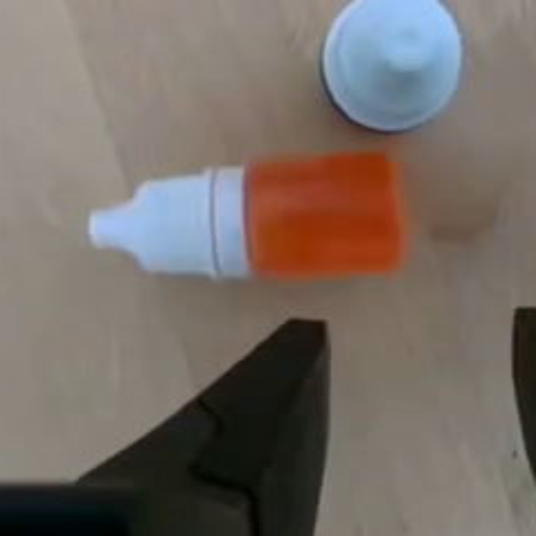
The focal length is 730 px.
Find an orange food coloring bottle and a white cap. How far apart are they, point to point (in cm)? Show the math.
Orange food coloring bottle: at (271, 219), depth ≈ 10.6 cm
White cap: at (392, 55), depth ≈ 7.9 cm
Difference in the image plane ≈ 2.4 cm
Depth difference = 10.6 - 7.9 = 2.7 cm
Straight-line distance = √(difference in the image plane² + depth difference²) = √(2.4² + 2.7²) = 3.6 cm
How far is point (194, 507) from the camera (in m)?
0.04
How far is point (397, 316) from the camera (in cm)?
12.4
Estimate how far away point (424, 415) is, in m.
0.12
